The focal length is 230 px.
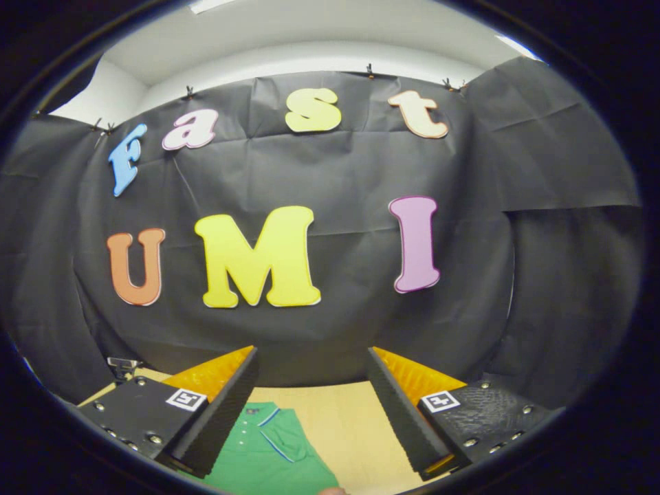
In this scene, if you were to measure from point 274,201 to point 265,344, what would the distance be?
18.97 inches

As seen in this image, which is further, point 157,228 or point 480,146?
point 480,146

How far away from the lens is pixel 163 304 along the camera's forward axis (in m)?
0.559

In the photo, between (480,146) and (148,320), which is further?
(480,146)

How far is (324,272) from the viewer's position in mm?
611

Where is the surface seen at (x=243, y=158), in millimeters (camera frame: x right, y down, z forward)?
(-287, -345, 650)

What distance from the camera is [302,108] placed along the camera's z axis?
0.702 metres

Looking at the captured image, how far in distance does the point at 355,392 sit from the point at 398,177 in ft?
2.640

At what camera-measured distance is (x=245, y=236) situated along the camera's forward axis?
0.611 metres

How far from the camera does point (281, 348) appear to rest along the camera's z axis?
0.570 m

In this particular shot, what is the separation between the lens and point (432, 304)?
2.059 ft

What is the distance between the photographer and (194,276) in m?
0.584

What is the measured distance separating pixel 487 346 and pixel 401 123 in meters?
1.063

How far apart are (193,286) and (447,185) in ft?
3.043

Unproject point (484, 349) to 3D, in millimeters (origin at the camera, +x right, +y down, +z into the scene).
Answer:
(615, 439, 614)

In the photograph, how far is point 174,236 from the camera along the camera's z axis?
0.589 m

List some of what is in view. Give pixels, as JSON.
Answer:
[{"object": "shirt", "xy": [271, 447]}]
